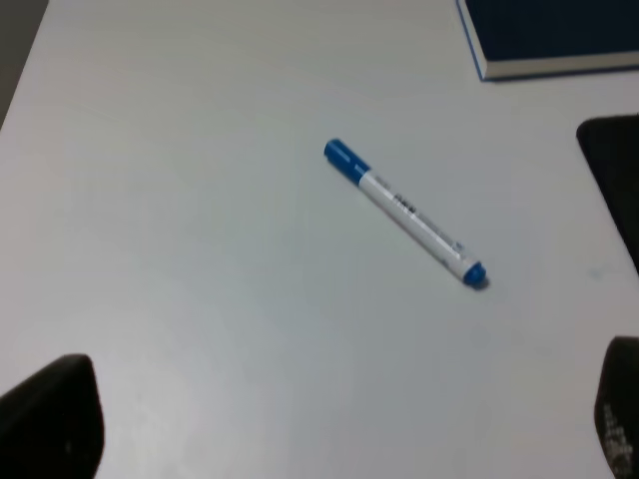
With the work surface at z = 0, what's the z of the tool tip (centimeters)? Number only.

21.0

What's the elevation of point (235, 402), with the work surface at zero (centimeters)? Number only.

0.0

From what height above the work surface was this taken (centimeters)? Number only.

33.1

